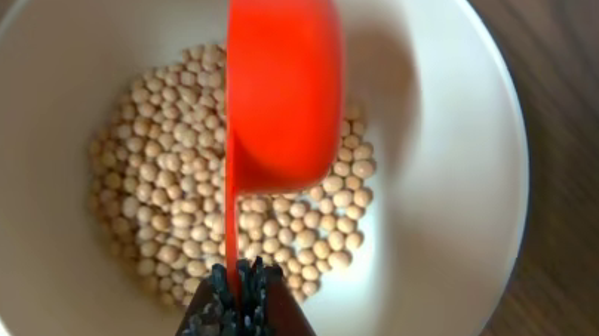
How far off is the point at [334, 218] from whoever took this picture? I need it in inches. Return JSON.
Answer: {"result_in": 7.7}
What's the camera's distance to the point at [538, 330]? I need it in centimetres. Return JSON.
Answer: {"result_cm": 24.0}
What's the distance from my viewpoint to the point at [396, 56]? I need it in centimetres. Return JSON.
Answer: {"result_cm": 17.7}
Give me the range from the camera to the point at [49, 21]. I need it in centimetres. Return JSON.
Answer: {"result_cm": 15.1}
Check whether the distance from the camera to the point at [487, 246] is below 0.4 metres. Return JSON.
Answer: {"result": true}
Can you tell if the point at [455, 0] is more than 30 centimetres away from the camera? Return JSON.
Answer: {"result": false}
